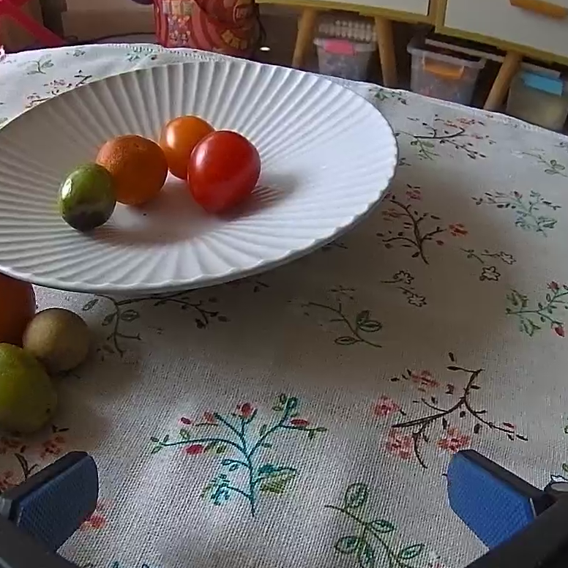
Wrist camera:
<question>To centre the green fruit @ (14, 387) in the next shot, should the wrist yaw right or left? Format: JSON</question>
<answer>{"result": "left"}</answer>
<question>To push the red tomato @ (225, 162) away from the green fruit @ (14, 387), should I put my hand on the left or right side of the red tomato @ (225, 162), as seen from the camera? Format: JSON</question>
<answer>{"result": "left"}</answer>
